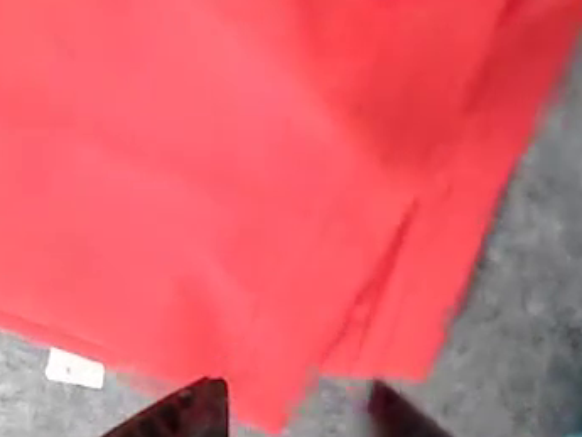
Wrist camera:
Point column 297, row 196 has a depth from the camera of 17.6 centimetres.
From the lens, point column 75, row 174 is about 17.7 centimetres away.
The actual distance between point column 102, row 61 and point column 130, row 220 is close to 3.8 centimetres.
The image puts point column 336, row 279 at a depth of 18.2 centimetres.
From where the picture was taken, point column 393, row 132 is about 16.5 centimetres away.
The estimated depth of point column 130, row 220 from the camera is 18.2 centimetres.
